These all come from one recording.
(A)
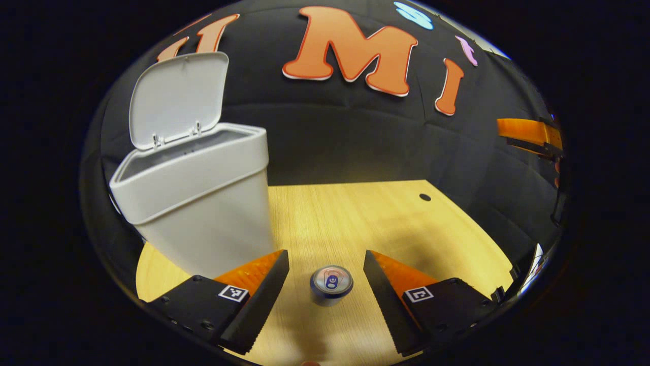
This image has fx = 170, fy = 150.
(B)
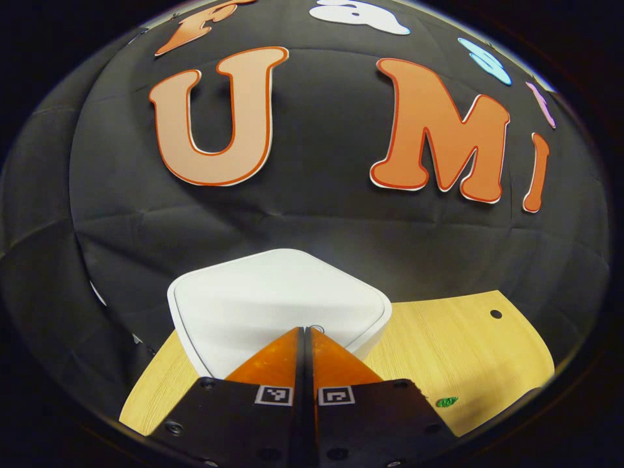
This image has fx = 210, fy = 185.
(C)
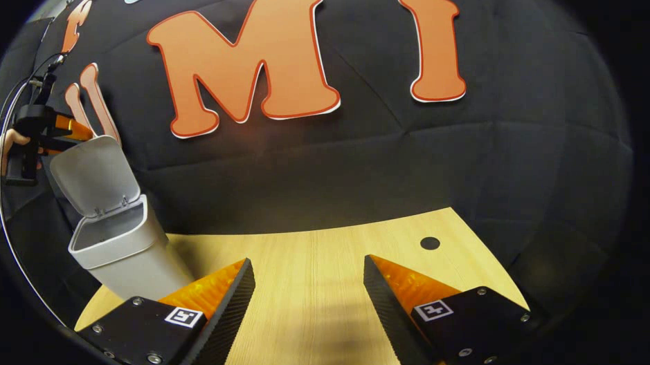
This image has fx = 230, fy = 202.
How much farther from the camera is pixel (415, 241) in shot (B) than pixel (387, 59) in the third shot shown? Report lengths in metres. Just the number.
0.073
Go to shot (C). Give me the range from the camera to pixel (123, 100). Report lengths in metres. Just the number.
0.309
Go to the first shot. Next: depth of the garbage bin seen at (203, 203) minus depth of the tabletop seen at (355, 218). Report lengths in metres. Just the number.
-0.302
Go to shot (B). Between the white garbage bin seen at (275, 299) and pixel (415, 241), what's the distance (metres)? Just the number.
0.353
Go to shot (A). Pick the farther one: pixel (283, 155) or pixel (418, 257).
pixel (283, 155)
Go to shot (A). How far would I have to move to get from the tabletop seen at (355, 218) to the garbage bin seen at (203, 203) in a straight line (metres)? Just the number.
0.380
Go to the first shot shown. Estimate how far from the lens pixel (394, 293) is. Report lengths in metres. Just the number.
0.072
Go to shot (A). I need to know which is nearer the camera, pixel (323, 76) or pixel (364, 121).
pixel (323, 76)
